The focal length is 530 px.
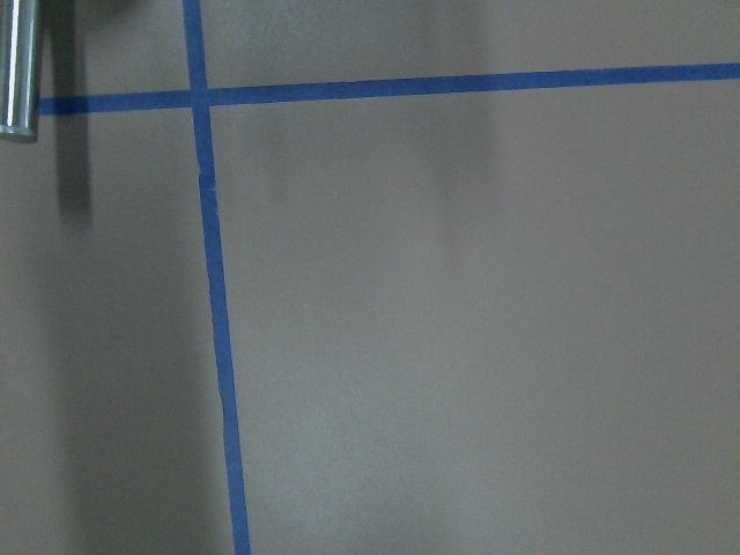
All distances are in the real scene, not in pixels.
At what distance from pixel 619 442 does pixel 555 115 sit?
218mm

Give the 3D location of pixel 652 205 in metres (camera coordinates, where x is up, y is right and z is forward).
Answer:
(0.045, 0.181, 0.344)

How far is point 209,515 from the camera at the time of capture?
33.5 cm

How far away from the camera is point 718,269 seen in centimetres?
35.1

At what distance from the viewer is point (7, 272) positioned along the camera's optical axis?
0.313 m

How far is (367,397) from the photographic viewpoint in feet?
1.108

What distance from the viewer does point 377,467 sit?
1.122ft

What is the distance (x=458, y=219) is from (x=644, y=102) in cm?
14.0

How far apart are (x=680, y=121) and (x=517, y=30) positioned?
0.121m

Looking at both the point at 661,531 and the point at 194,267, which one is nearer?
the point at 194,267

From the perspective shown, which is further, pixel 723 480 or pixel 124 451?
pixel 723 480

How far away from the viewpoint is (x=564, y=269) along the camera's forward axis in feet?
1.123

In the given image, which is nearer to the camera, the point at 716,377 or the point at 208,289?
the point at 208,289

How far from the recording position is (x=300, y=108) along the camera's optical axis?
0.320 meters

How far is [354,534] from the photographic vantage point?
34.4 cm

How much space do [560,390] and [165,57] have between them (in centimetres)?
31.8

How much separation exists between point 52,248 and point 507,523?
33.3cm

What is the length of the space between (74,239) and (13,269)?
40 mm

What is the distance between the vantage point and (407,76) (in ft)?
1.063

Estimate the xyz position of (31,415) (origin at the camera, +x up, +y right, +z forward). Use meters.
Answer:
(-0.084, -0.205, 0.321)

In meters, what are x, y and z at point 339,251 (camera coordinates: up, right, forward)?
(0.015, -0.020, 0.329)
